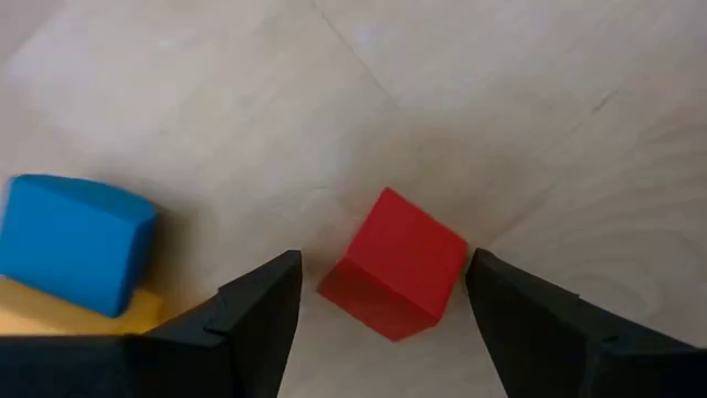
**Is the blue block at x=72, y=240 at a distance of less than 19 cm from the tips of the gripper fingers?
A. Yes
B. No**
A

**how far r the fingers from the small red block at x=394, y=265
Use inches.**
0.6 in

